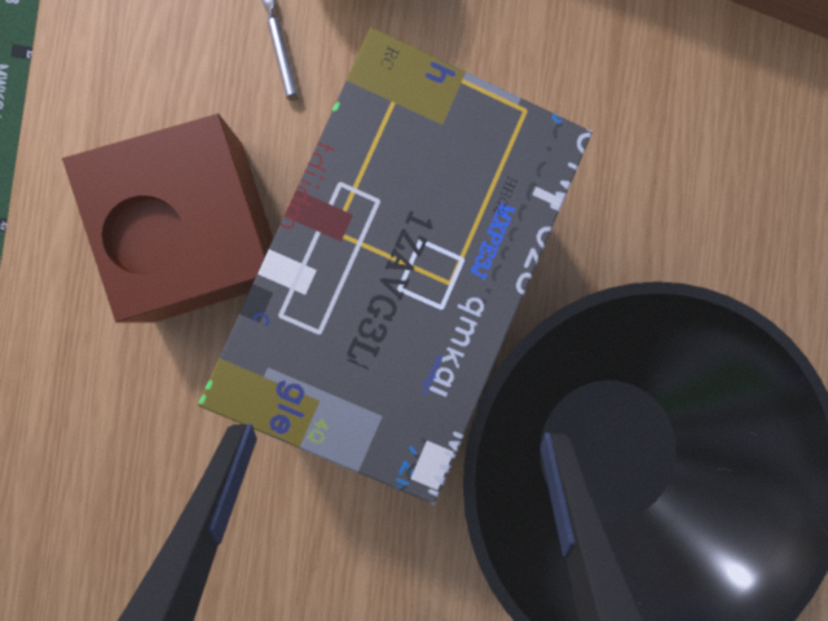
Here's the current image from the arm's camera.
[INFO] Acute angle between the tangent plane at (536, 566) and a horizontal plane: 46°
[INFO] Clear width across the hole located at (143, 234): 3.4cm
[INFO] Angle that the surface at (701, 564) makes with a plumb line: 45°
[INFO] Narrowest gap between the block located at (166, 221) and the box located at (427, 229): 0.7cm
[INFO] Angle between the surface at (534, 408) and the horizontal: 41°
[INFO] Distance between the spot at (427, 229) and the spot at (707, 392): 16.5cm
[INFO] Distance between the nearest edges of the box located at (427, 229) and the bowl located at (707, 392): 0.7cm
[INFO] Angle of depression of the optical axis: 86°
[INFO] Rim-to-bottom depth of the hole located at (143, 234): 0.7cm
